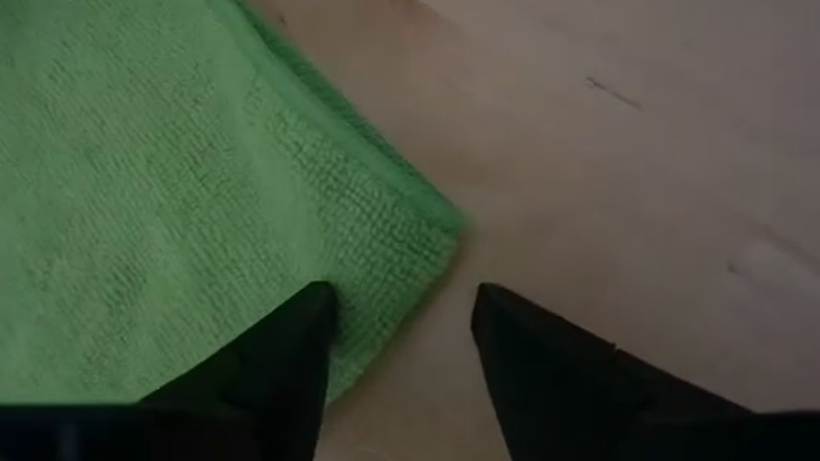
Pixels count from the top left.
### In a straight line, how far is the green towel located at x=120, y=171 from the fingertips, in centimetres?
About 9.7 cm from the green towel.

